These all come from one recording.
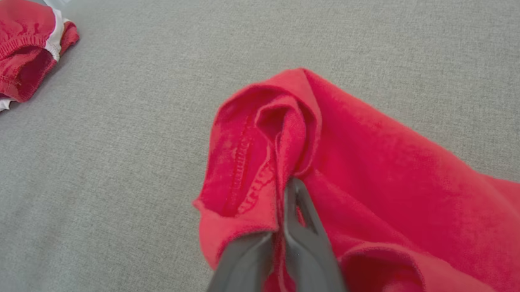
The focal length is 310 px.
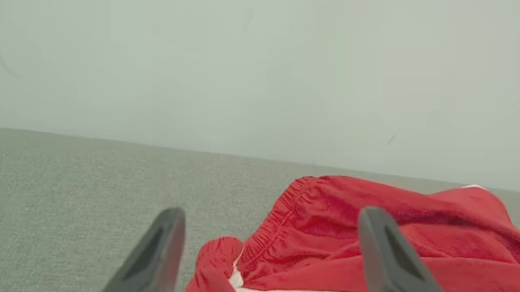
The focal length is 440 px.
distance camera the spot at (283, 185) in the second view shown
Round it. about 44 centimetres
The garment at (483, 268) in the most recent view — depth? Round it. about 27 centimetres
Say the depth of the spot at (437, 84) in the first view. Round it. about 22 centimetres
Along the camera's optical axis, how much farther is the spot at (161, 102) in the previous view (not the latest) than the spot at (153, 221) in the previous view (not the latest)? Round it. about 6 centimetres
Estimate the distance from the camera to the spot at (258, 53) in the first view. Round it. about 29 centimetres
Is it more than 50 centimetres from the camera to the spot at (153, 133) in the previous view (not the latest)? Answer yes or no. no
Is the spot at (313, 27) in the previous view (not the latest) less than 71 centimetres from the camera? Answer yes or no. yes
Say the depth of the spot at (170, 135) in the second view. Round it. about 66 centimetres
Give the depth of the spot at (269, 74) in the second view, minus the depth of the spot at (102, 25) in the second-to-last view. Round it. 22 centimetres
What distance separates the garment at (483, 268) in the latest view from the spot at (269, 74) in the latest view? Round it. about 43 centimetres
